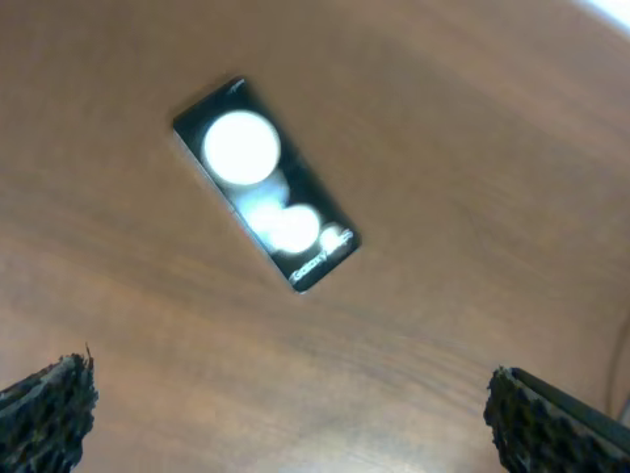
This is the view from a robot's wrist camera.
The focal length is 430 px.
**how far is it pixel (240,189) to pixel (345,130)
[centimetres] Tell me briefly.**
approx 10.3 cm

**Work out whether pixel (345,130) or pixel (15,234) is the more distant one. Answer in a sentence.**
Pixel (345,130) is more distant.

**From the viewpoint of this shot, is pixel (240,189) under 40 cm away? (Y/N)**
Y

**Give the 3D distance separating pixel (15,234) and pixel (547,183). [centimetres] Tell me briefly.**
Roughly 45.3 cm in a straight line.

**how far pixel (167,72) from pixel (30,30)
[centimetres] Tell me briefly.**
Roughly 10.0 cm in a straight line.

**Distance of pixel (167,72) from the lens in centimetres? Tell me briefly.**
Close to 32.6 cm.

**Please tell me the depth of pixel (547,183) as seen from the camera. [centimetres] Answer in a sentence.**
It's 41.3 cm away.

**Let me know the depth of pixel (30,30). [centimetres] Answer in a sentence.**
I'd say 30.3 cm.

